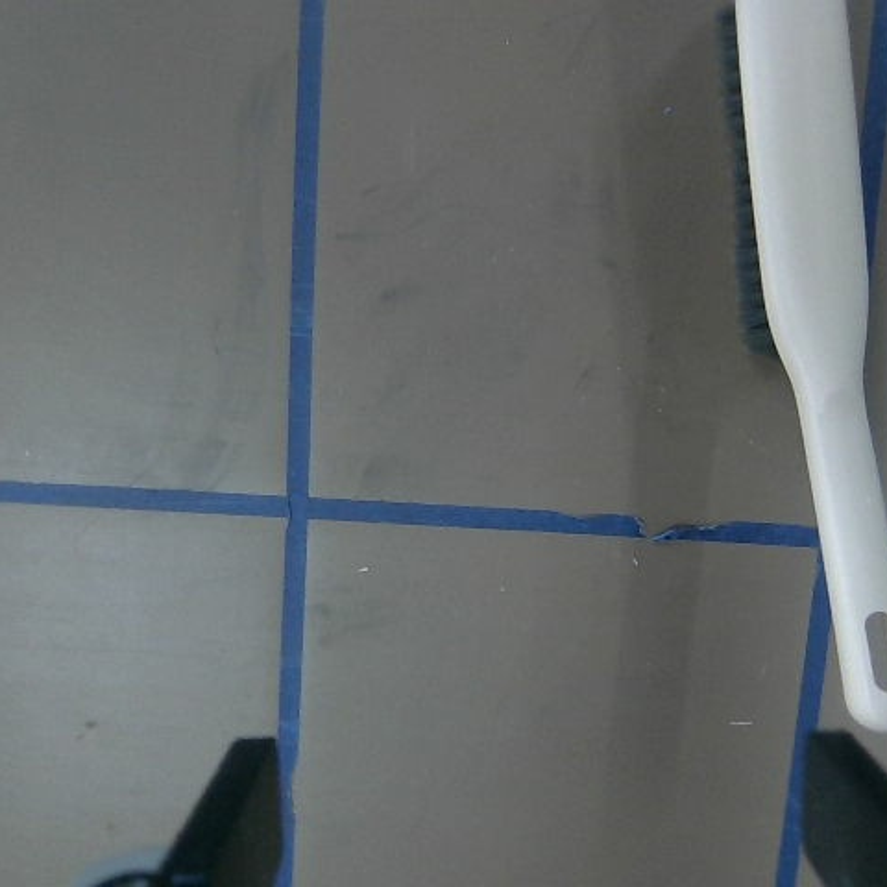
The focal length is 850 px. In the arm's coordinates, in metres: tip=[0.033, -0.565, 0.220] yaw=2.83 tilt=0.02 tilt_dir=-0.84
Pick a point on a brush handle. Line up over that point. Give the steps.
Brush handle: pixel (873, 647)
Going straight down, the gripper lands at: (511, 533)
Gap right in the image ≈ 0.125 m
Gap up in the image ≈ -0.027 m
Image right, in the arm's axes = (cos(yaw), sin(yaw)) = (cos(2.83), sin(2.83)) = (-0.952, 0.307)
Image up, in the arm's axes = (-sin(yaw), cos(yaw)) = (-0.307, -0.952)
Move = gap right × image right + gap up × image up = 0.125 × (-0.952, 0.307) + (-0.027) × (-0.307, -0.952) = (-0.111, 0.064) m
Goal = tip + move = (0.033, -0.565) + (-0.111, 0.064) = (-0.078, -0.501) m
Distance to move = √((-0.111)² + 0.064²) = 0.128 m
Lined up before moving (within 0.02 m)? 0.128 ≥ 0.02, so no
